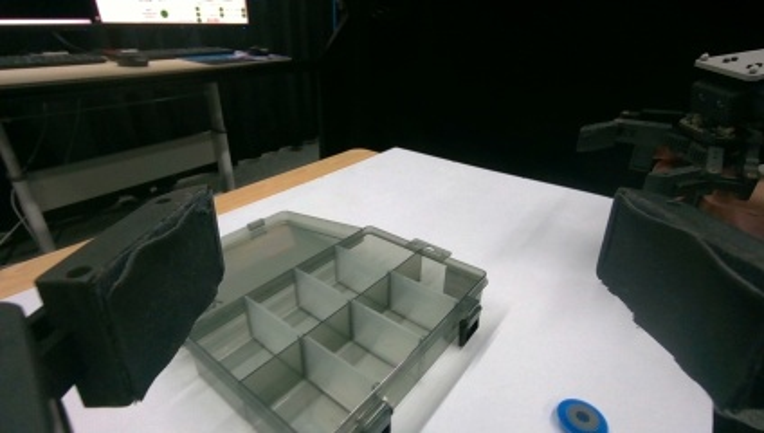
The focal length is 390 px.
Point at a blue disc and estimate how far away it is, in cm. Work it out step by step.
Pixel: (573, 414)
Edge pixels: (557, 415), (602, 415)
Size in the image = 602 - 557 = 45 px
Physical size ≈ 2.8 cm
Distance = focal length × physical size / size in the image = 390 × 2.8 / 45 = 24.3 cm
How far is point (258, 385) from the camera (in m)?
0.238
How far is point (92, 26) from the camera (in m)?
1.469
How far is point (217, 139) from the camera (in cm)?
196.1
